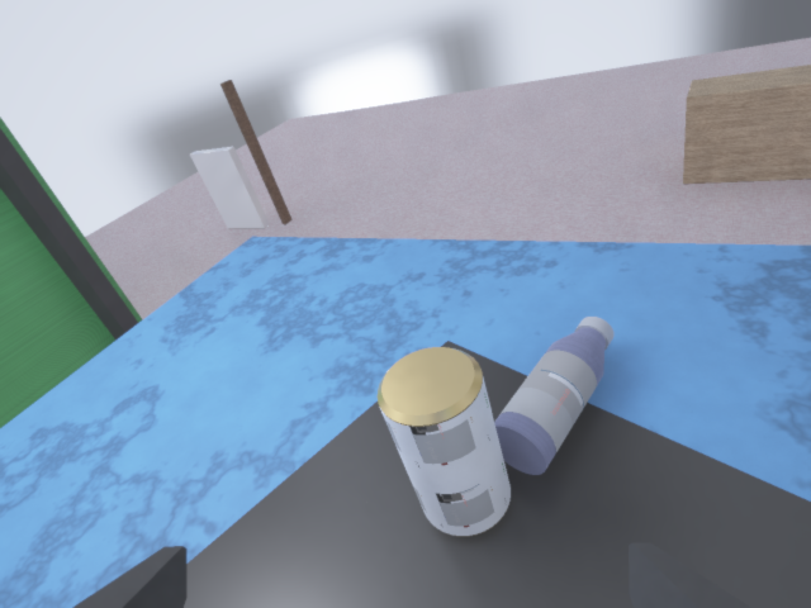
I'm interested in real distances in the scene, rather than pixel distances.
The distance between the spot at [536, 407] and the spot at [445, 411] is 4.3 inches.
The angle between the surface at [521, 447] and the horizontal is 90 deg.
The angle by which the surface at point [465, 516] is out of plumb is 0 deg.
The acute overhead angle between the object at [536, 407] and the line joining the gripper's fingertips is 50 deg.
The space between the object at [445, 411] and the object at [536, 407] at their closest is 0.2 inches.
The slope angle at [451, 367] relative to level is 0 deg.
